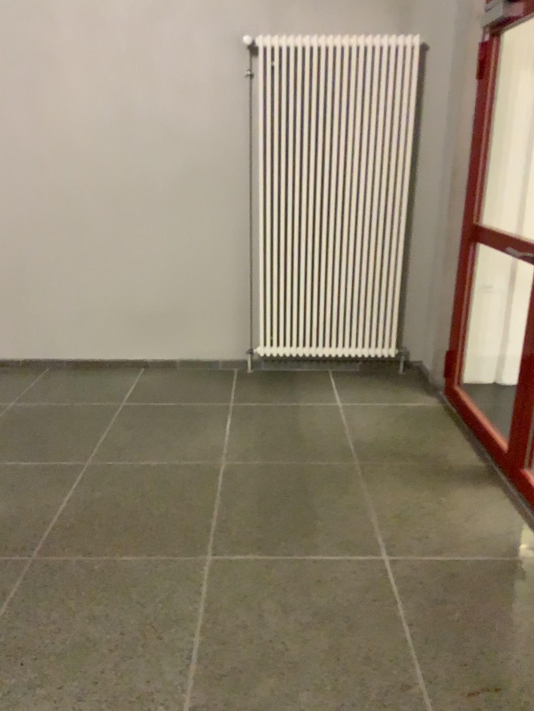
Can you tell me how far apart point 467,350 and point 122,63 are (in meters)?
2.86

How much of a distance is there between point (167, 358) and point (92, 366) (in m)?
0.54

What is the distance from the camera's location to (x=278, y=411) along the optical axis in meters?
3.54

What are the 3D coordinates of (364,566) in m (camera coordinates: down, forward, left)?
(0.82, 2.18, -0.37)

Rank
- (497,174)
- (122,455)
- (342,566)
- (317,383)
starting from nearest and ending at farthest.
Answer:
(342,566), (122,455), (497,174), (317,383)

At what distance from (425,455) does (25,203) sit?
9.86 ft

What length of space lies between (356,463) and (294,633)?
3.78 feet

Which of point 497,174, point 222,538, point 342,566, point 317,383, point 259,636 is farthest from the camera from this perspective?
point 317,383

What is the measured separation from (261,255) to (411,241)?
38.9 inches

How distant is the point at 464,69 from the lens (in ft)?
10.7

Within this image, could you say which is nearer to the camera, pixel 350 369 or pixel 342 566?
pixel 342 566

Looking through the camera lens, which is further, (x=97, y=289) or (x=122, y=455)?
(x=97, y=289)

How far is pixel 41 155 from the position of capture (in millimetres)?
3797

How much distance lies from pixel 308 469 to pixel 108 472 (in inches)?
38.5

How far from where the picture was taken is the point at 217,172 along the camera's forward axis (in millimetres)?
3822

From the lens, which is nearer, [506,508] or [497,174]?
[506,508]

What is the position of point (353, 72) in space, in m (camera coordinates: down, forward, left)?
(-1.66, 3.51, -0.53)

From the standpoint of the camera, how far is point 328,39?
11.4 feet

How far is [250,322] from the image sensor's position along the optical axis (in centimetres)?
412

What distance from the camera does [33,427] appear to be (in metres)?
3.28

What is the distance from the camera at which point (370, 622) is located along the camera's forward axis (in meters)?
1.92

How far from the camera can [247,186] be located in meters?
3.85

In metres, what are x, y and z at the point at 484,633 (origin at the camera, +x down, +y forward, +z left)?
(0.92, 1.87, -0.70)
